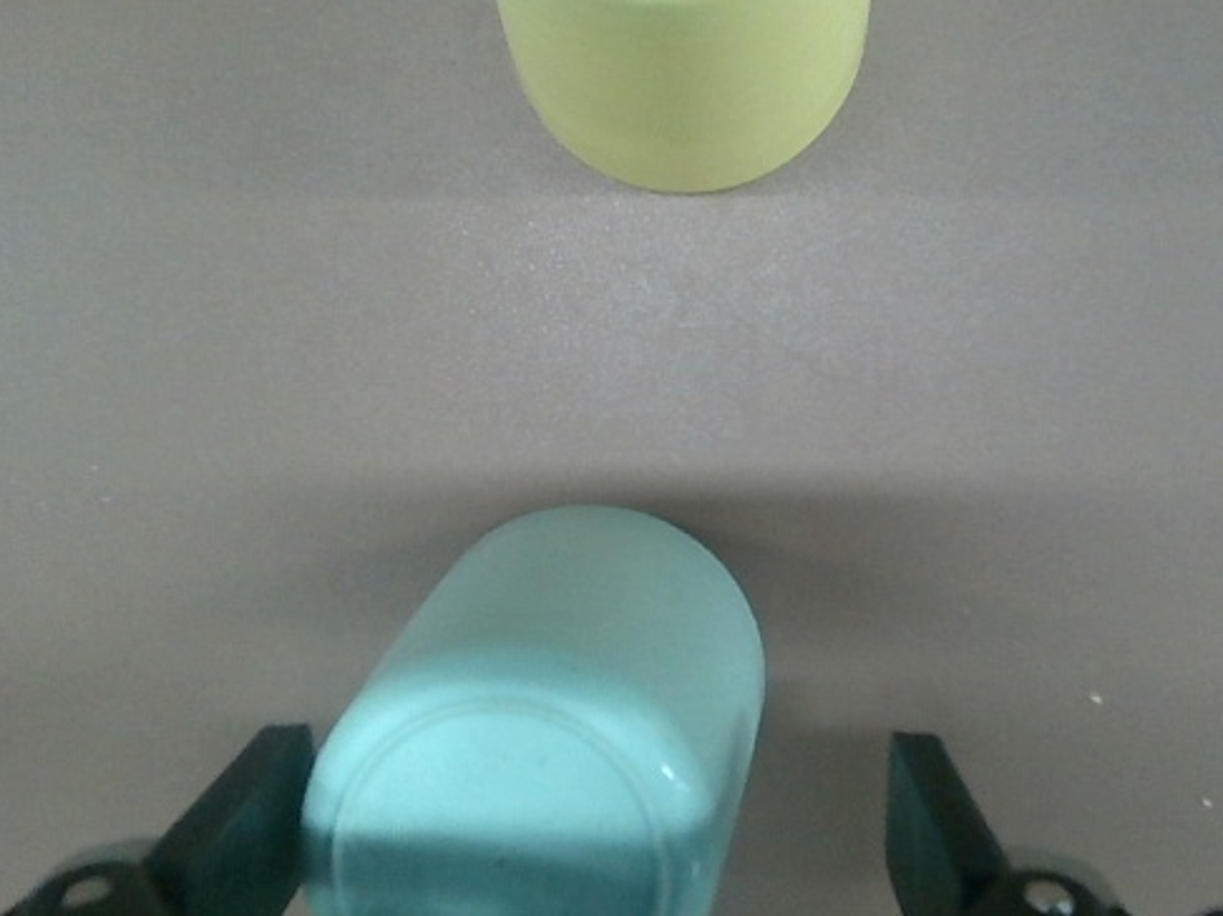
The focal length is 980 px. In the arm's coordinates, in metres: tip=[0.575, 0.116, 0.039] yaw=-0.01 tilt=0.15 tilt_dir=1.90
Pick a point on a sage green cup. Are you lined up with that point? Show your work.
Sage green cup: at (534, 748)
Spot straight below the gripper: (611, 758)
Error right in the picture ≈ -0.004 m
Error up in the picture ≈ 0.017 m
Picture right, in the arm's axes = (cos(yaw), sin(yaw)) = (cos(-0.01), sin(-0.01)) = (1.000, -0.010)
Picture up, in the arm's axes = (-sin(yaw), cos(yaw)) = (0.010, 1.000)
Move = error right * picture right + error up * picture up = -0.004 * (1.000, -0.010) + 0.017 * (0.010, 1.000) = (-0.004, 0.017) m
New position = tip + move = (0.575, 0.116) + (-0.004, 0.017) = (0.571, 0.133) m
Length of the move = sqrt((-0.004)^2 + 0.017^2) = 0.017 m
Lined up (within 0.02 m)? 0.017 < 0.02, so yes
